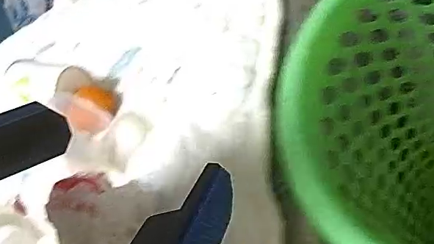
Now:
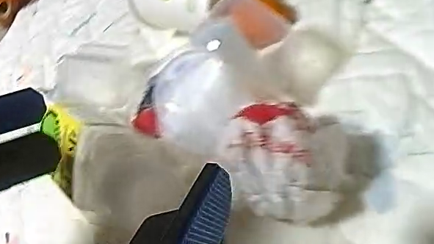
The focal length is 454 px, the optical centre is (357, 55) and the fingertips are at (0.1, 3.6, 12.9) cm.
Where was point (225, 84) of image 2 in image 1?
[60, 165]
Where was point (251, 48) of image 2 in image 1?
[83, 135]
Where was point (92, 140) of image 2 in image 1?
out of view
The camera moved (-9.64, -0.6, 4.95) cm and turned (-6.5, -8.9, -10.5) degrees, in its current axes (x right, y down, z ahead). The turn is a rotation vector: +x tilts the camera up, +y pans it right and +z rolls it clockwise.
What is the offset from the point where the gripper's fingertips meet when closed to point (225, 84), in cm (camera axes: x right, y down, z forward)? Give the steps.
In image 1: (60, 165)
Lens distortion: too large to triangulate
Depth by eye: about 23.7 cm
Right of the camera: about -7.1 cm
Down from the camera: about 1.6 cm
Offset = (right, down, depth) - fingertips = (-7.1, 1.6, 23.7) - (0.1, 3.6, 12.9) = (-7.2, -2.0, 10.8) cm
Between the fingers? no
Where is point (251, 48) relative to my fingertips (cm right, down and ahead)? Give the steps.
In image 1: (83, 135)
Lens distortion: too large to triangulate
Depth by eye: about 26.3 cm
Right of the camera = (x - centre x) * depth / focal length = (251 - 357) * 26.3 / 454 = -6.1 cm
Down from the camera = (y - centre y) * depth / focal length = (48 - 55) * 26.3 / 454 = -0.4 cm
Offset = (right, down, depth) - fingertips = (-6.1, -0.4, 26.3) - (0.1, 3.6, 12.9) = (-6.2, -4.0, 13.4) cm
Between the fingers? no
